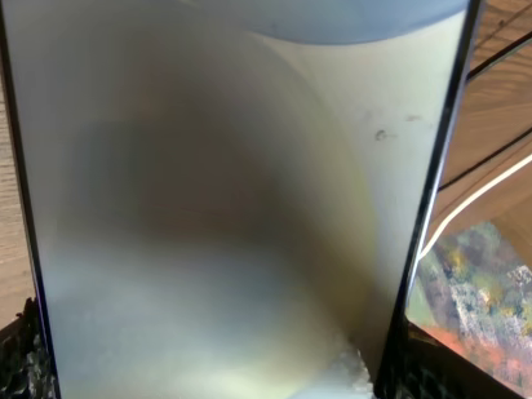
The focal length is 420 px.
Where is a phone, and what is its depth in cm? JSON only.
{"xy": [235, 84], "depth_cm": 6.6}
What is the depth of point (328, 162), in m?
0.072
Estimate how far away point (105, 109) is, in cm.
6.7
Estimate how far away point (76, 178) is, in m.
0.071
